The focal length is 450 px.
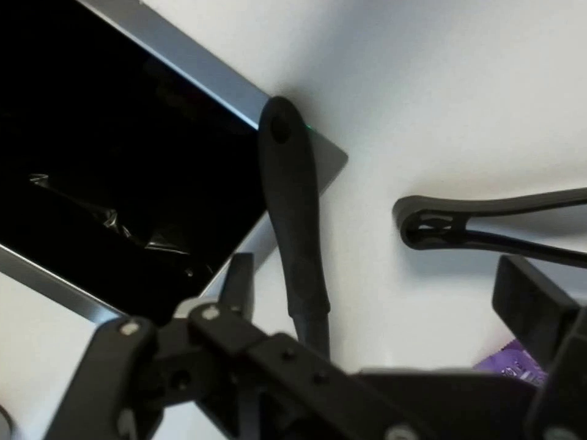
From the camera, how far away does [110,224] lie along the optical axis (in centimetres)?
26.8

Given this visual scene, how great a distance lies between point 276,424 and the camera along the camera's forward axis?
0.10m

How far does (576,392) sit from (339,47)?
0.19 meters

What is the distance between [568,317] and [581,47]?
0.16 metres

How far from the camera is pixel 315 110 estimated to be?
23.7cm

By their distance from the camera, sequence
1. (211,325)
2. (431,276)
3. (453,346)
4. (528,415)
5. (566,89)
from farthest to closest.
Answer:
(453,346)
(431,276)
(566,89)
(211,325)
(528,415)

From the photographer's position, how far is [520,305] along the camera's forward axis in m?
0.14

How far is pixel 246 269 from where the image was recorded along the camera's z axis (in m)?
0.14

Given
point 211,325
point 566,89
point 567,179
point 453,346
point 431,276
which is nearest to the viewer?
point 211,325

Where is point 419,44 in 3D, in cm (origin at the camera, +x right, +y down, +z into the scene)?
(6.2, -8.6, 22.2)

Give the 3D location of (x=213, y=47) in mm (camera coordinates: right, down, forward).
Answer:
(-40, -86, 225)

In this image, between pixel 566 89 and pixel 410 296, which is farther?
pixel 410 296

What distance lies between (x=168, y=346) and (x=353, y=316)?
196 millimetres

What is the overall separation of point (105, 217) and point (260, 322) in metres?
0.12

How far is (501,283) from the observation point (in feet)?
0.51

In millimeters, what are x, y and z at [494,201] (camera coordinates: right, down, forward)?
(111, -10, 250)

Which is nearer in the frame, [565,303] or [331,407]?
[331,407]

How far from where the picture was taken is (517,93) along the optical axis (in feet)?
0.76

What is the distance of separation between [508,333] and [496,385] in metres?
0.23

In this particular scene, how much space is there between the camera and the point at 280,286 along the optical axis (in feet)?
0.93

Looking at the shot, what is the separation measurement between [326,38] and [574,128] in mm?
138

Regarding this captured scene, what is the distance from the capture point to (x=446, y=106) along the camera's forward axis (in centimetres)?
23.4
